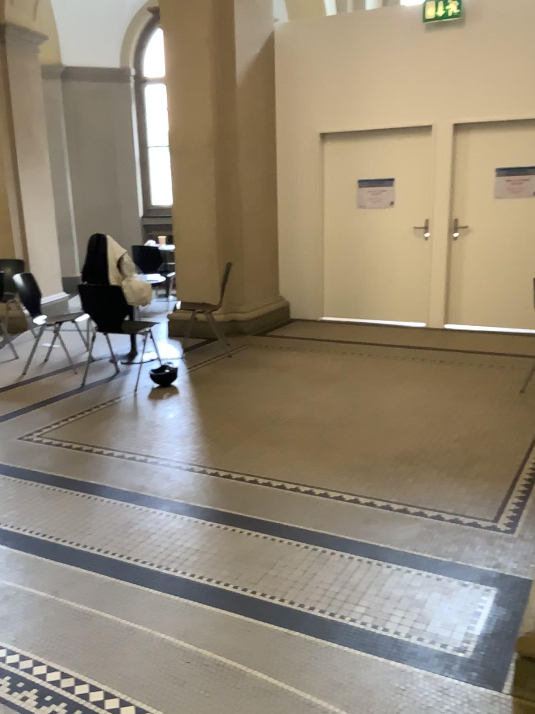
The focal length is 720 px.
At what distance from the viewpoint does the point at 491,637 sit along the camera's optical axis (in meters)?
2.42

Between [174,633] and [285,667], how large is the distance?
0.42 meters

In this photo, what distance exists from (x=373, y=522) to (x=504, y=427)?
1.48m

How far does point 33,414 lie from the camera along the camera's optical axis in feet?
16.1

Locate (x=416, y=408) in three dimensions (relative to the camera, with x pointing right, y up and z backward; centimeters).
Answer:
(100, -34, -487)

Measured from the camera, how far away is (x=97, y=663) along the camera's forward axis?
232 cm

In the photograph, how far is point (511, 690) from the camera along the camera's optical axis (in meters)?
2.14

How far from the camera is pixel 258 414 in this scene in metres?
4.86

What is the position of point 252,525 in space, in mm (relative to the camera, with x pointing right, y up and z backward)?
(-69, -771, -3288)

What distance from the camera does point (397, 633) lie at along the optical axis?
2452mm

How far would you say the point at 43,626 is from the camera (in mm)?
2525

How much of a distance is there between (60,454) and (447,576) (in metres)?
2.37

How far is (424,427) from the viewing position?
4.48 meters

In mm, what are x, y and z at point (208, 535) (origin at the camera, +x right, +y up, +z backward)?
(-262, -795, -3194)

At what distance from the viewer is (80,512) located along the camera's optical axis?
3.44 m

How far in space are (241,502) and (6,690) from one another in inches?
60.6
